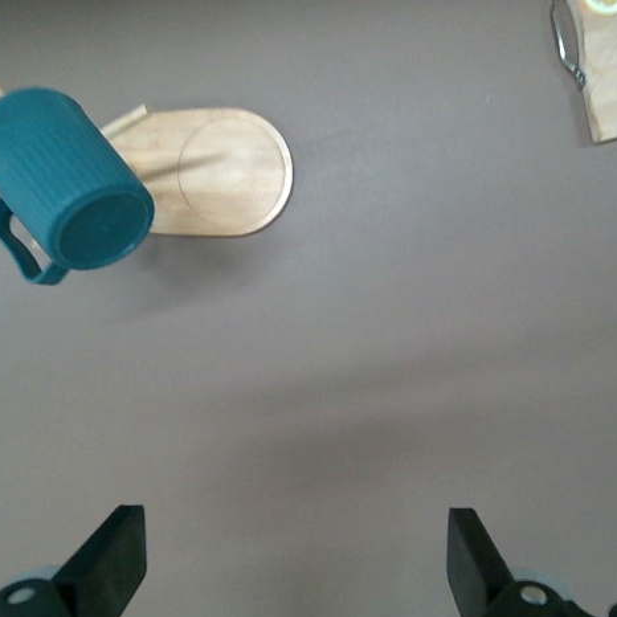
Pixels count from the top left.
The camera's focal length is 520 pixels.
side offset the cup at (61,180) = 0.154 m left.
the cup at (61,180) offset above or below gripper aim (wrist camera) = 0.136 m up.
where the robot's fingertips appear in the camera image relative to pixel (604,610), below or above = Above.
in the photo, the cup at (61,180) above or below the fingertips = Above.
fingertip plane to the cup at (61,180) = 0.157 m.
